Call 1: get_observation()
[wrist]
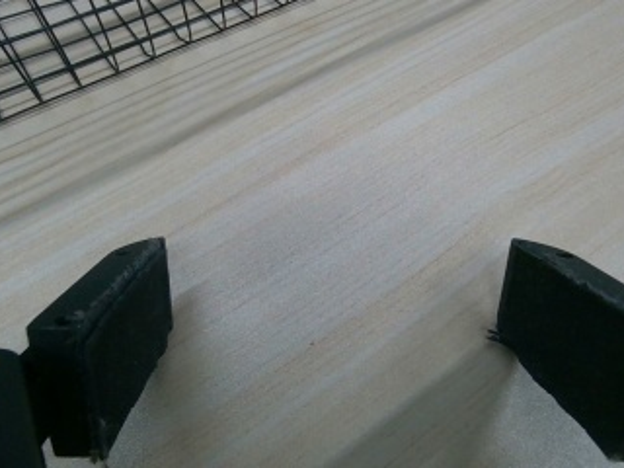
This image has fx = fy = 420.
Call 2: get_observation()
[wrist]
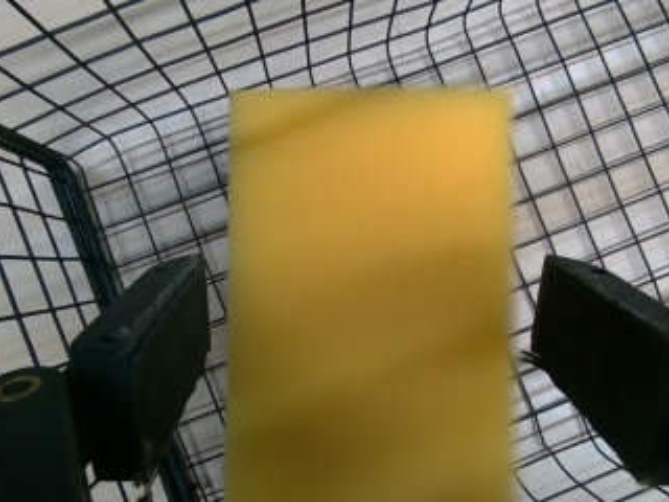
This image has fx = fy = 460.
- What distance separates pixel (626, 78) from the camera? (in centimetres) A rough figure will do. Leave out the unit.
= 15
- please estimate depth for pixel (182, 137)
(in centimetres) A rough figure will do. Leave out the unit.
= 15
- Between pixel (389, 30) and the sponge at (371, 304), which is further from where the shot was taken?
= pixel (389, 30)
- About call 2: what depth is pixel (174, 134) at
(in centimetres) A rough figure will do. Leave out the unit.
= 15
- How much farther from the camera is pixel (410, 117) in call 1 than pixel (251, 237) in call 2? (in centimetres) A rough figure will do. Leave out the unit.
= 3
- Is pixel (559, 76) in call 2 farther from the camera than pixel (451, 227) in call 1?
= yes
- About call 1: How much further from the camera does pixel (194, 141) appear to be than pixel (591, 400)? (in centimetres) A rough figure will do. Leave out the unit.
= 6
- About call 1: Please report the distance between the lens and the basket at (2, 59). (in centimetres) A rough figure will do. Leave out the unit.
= 15
